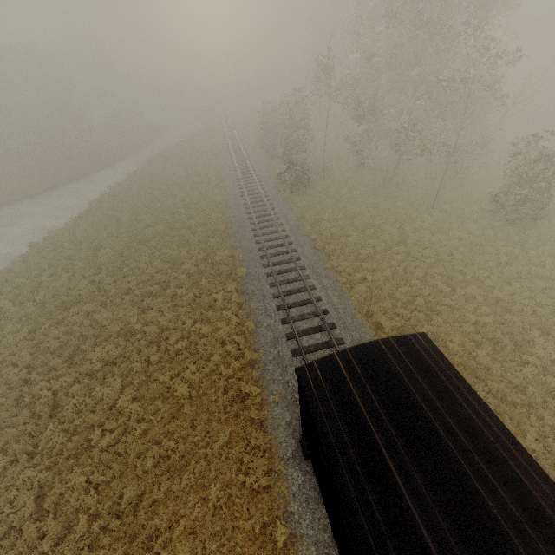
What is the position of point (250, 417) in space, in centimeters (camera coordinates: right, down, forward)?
(-111, 567, 1124)

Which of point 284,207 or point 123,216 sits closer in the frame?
point 284,207

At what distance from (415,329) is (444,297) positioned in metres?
3.62

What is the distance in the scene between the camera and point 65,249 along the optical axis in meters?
23.0

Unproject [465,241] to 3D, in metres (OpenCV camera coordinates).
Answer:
(12.42, -2.38, 18.36)

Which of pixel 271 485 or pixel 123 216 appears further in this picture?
pixel 123 216

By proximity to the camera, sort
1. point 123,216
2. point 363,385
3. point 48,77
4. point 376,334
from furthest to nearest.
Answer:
point 48,77
point 123,216
point 376,334
point 363,385

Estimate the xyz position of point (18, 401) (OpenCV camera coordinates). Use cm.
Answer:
(-1192, 569, 1277)

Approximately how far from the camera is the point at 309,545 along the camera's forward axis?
7.86m

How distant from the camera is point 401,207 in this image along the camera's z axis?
2289 cm

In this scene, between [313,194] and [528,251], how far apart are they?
16.5m

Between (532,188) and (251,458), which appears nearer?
(251,458)

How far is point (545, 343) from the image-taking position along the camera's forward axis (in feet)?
40.0

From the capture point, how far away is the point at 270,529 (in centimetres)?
830

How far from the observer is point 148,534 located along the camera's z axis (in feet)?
27.9

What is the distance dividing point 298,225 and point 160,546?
62.5 feet

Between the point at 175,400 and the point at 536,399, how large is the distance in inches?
560

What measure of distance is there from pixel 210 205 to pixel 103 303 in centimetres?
1350

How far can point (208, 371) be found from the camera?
12.8 meters

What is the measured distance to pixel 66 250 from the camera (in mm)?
22281

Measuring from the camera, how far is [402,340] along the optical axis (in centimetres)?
681

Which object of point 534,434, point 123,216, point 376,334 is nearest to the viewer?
point 534,434
